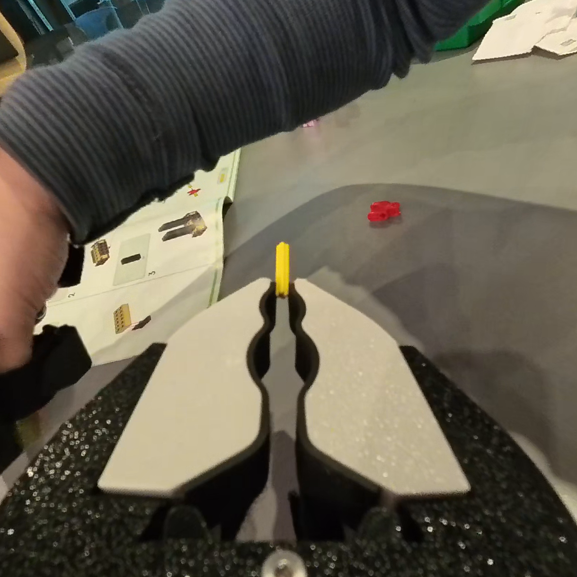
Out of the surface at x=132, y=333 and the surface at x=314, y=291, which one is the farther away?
the surface at x=132, y=333
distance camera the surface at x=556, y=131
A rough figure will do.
around 32 cm
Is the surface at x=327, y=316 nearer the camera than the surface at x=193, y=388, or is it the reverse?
the surface at x=193, y=388
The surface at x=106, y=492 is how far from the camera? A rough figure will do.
around 6 cm
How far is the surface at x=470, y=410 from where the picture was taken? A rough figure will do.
around 8 cm
